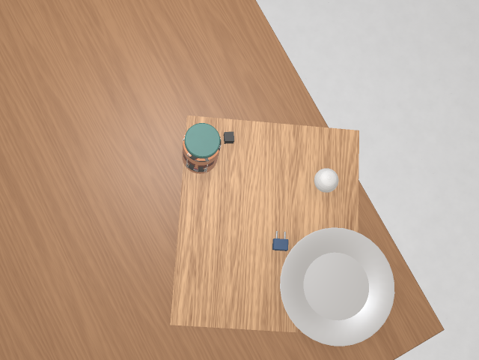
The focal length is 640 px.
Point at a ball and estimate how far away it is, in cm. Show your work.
Location: (326, 180)
Endpoints: (326, 168), (326, 192)
Apparent span = 192 - 168 = 24 px
Physical span ≈ 5.5 cm
Distance from the camera = focal length * physical span / apparent span = 640 * 5.5 / 24 = 146.7 cm
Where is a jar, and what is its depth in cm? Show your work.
Location: (200, 148)
Endpoints: (182, 143), (219, 152)
Apparent span = sqrt((219 - 182)^2 + (152 - 143)^2) = 38 px
Physical span ≈ 7.9 cm
Distance from the camera = focal length * physical span / apparent span = 640 * 7.9 / 38 = 133.1 cm
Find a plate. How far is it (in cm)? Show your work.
Location: (337, 286)
Endpoints: (295, 245), (379, 329)
Apparent span = sqrt((379 - 295)^2 + (329 - 245)^2) = 119 px
Physical span ≈ 26.4 cm
Distance from the camera = focal length * physical span / apparent span = 640 * 26.4 / 119 = 142.0 cm
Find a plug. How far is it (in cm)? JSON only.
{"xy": [280, 243], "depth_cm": 145.3}
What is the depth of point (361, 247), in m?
1.48
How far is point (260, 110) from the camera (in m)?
1.54
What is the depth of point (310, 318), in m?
1.43
